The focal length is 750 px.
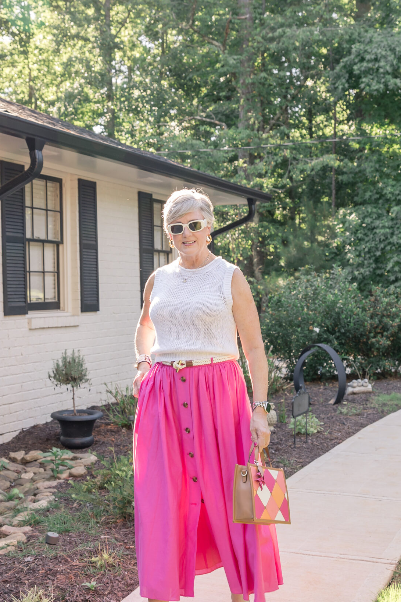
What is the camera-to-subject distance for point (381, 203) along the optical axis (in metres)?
20.6

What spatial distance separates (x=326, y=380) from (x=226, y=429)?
833cm

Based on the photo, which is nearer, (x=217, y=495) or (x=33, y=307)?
(x=217, y=495)

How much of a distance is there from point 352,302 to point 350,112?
13.0 metres

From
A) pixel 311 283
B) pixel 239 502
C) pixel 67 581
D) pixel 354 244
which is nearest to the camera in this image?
pixel 239 502

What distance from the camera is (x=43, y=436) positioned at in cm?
713

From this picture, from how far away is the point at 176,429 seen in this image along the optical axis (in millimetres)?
2930

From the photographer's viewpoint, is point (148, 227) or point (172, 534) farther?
point (148, 227)

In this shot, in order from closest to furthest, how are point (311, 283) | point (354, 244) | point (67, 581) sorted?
1. point (67, 581)
2. point (311, 283)
3. point (354, 244)

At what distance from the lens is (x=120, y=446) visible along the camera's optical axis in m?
6.79

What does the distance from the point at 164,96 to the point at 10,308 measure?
580 inches

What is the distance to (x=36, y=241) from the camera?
771 cm

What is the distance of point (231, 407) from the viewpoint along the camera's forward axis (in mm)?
2919

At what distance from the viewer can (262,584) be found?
9.54 feet

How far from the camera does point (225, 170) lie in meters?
19.5

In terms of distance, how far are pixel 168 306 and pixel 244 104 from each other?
58.6 feet

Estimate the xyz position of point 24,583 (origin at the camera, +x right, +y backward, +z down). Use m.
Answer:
(-0.87, -3.68, 1.40)

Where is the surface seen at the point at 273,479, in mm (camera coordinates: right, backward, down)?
(279, -2853, 682)

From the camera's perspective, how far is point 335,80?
798 inches

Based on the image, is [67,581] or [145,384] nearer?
[145,384]

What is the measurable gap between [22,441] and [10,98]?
19.4 metres

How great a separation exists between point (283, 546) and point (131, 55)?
19.1m

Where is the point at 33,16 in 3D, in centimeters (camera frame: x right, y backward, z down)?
(-526, -2352, -899)
